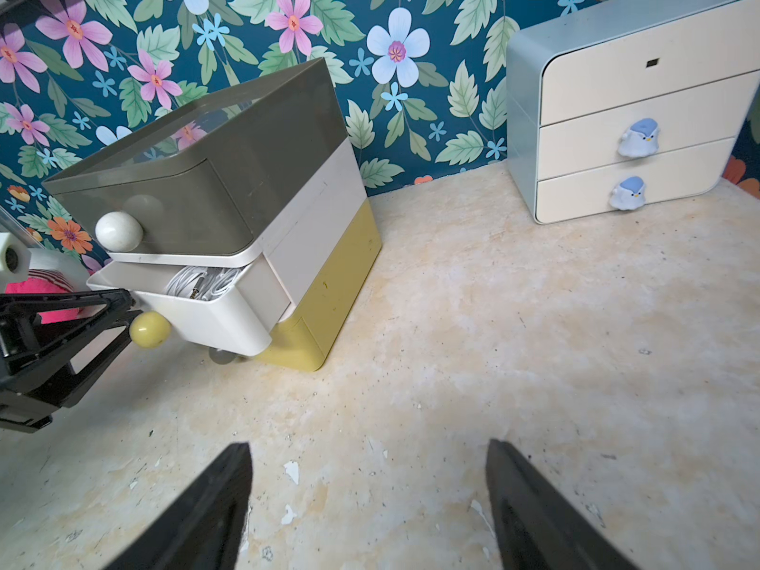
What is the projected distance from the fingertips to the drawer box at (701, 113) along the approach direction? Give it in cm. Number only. 26.4
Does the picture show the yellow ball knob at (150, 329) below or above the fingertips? above
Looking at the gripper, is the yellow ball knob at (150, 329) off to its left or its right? left
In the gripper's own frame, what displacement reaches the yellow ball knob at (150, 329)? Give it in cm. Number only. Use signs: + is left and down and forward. [17.7, 6.7, 15.6]
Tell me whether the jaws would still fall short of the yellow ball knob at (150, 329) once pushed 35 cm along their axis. no
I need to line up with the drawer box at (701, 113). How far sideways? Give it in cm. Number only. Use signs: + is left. -31.0
